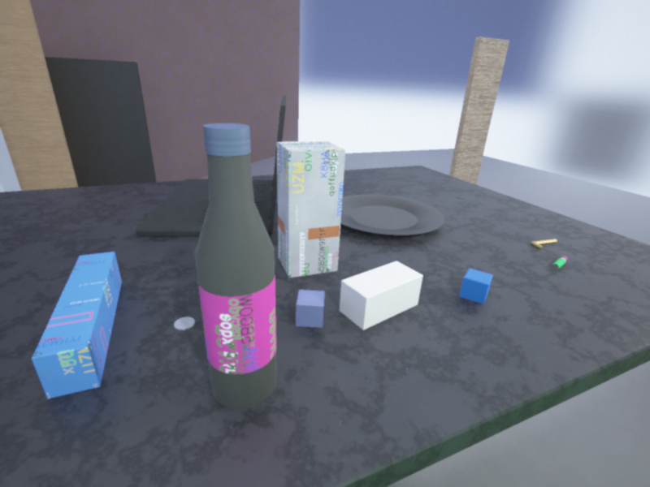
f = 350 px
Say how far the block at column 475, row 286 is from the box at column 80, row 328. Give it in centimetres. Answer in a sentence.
That's roughly 44.6 centimeters.
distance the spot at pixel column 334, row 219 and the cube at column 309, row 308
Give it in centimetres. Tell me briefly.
Estimated: 14.7 centimeters.
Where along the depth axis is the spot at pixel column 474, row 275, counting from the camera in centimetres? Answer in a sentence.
The depth is 47.5 centimeters.
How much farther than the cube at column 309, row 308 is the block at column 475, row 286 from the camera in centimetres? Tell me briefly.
6.6 centimeters more distance.
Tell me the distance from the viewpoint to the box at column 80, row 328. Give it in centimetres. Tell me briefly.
Close to 32.2 centimeters.
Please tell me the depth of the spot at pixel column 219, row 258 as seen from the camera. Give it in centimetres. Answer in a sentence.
That's 24.7 centimeters.
